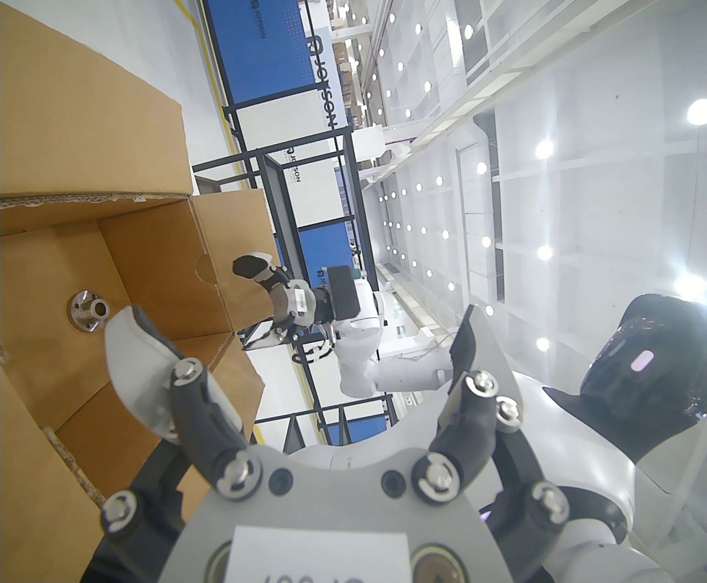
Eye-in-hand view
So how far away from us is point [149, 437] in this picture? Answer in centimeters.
Close to 24.9 cm.

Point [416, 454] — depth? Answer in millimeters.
Around 65 mm.

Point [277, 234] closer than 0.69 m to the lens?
no

